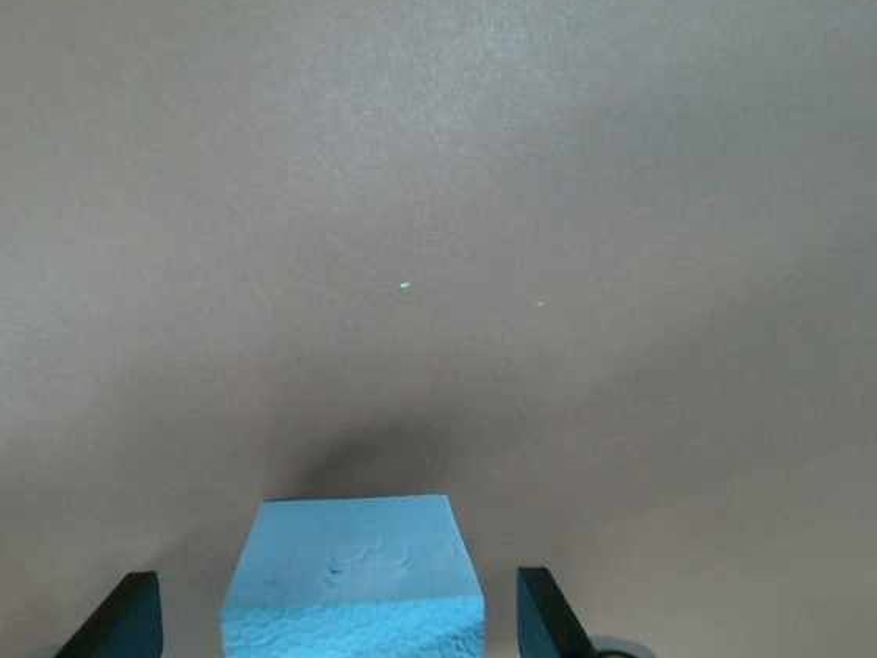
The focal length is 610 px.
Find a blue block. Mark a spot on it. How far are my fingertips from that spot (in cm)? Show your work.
Where the fingertips would meet: pixel (339, 580), depth ≈ 16.4 cm
Blue block: pixel (353, 608), depth ≈ 13.6 cm
Ahead = object depth − fingertip depth = 13.6 − 16.4 = -2.8 cm
Right of the fingertips ≈ 0.5 cm
Down from the fingertips ≈ -0.4 cm
Straight-line distance = √(ahead² + right² + down²) = √((-2.8)² + 0.5² + (-0.4)²) = 2.9 cm
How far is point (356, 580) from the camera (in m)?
0.147
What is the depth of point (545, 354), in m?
0.187
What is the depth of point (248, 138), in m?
0.174
